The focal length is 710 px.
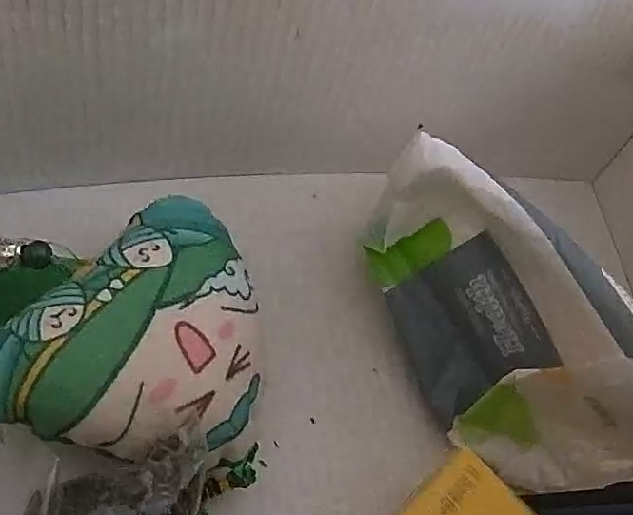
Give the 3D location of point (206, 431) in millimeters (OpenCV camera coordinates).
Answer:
(-26, 41, 162)

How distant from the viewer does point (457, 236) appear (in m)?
0.201

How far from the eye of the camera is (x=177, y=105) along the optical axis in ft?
0.664

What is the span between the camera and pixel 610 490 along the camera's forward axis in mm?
158

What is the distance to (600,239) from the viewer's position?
0.276m

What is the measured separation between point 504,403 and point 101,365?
11.2 cm

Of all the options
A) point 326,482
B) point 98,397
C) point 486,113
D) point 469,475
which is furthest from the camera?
point 486,113

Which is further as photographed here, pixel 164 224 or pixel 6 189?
pixel 6 189

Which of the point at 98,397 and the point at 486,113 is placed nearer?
the point at 98,397

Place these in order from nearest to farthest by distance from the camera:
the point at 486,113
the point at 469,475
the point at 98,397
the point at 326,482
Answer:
the point at 98,397, the point at 469,475, the point at 326,482, the point at 486,113

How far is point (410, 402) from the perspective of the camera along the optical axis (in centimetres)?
21.6

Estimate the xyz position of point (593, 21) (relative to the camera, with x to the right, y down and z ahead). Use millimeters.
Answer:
(90, -76, 205)

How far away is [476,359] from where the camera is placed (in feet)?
0.674

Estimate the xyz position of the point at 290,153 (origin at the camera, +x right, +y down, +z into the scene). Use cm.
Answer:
(-0.8, -3.4, 23.4)

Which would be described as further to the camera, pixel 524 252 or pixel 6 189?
pixel 6 189

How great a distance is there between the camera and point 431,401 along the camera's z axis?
21.0 cm

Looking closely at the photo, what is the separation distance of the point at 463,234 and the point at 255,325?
0.064 m

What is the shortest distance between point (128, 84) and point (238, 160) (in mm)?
51

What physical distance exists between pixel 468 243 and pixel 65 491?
0.126 metres

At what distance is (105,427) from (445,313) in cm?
10.5

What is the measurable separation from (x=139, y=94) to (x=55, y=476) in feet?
0.351

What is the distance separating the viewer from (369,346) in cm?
22.1

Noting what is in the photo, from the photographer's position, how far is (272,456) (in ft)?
0.641
